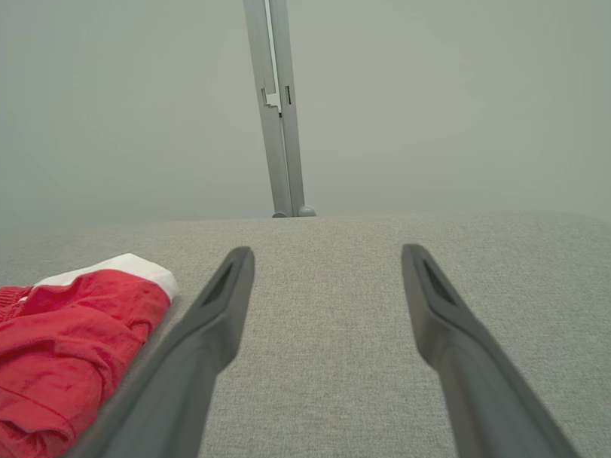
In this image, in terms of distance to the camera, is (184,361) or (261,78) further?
(261,78)

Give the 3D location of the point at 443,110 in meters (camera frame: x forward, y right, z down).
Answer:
(0.704, 0.265, -0.227)

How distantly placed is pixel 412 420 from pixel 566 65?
70.3cm

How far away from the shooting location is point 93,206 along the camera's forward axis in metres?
0.881

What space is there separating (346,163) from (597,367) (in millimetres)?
585

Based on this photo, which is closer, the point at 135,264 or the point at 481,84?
the point at 135,264

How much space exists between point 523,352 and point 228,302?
269 mm

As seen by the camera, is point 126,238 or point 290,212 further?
point 290,212

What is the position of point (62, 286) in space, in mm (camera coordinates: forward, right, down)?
(317, -205, 49)

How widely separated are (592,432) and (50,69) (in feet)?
3.184

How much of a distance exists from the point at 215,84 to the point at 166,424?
2.452 feet

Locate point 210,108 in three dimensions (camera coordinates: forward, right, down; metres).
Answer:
(0.747, -0.189, -0.240)

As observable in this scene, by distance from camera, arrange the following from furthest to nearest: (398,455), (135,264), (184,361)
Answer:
(135,264) > (398,455) > (184,361)

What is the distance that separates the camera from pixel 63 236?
51.8 cm

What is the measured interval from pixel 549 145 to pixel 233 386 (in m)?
0.740

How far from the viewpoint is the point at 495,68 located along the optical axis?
658mm

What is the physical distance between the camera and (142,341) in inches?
11.40

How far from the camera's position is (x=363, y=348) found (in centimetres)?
28.8

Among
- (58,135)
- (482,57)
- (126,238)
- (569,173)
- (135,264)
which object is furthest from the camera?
(58,135)

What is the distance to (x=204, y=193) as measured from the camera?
833 millimetres

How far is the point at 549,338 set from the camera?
0.925 ft

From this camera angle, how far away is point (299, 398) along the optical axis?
256mm

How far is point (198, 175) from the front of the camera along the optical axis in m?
0.816
